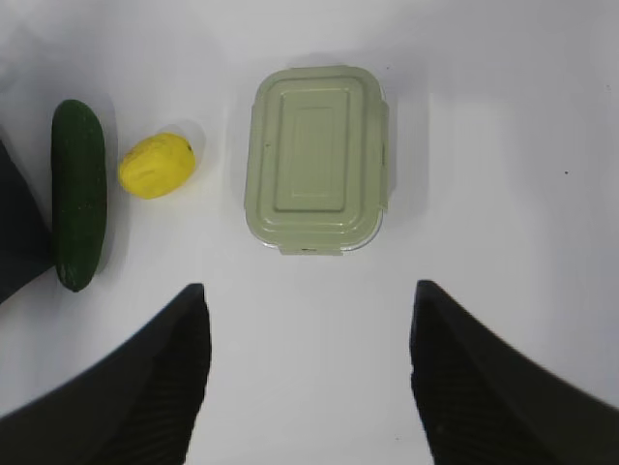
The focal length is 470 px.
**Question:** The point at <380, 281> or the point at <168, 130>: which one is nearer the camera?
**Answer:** point at <380, 281>

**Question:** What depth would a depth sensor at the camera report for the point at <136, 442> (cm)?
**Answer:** 7.3

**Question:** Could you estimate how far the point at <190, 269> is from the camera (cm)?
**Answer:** 41.4

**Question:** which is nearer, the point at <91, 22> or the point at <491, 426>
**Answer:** point at <491, 426>

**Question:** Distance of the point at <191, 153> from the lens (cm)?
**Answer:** 41.4

